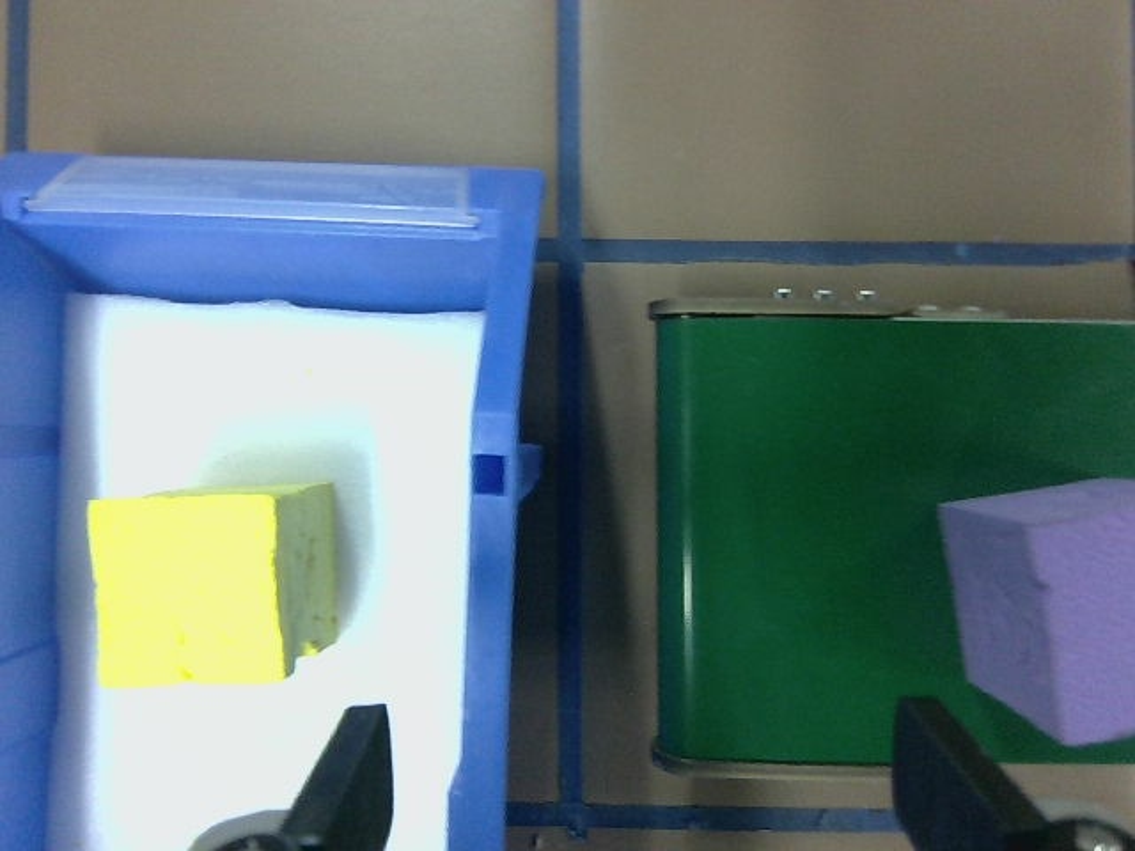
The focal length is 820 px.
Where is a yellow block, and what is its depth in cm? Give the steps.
Position in the image: (215, 580)
Opposite edges: (95, 592), (335, 580)
Size in the image = sqrt((335 - 95)^2 + (592 - 580)^2) = 240 px
Actual size ≈ 7.6 cm
Distance = focal length * actual size / size in the image = 820 * 7.6 / 240 = 26.0 cm
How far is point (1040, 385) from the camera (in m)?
0.269
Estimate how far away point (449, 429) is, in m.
0.315
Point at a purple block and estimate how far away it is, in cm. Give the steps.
Position in the image: (1041, 559)
Opposite edges: (1035, 490), (1075, 742)
Size in the image = sqrt((1075 - 1035)^2 + (742 - 490)^2) = 255 px
Actual size ≈ 7.5 cm
Distance = focal length * actual size / size in the image = 820 * 7.5 / 255 = 24.1 cm
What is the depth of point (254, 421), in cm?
31.7
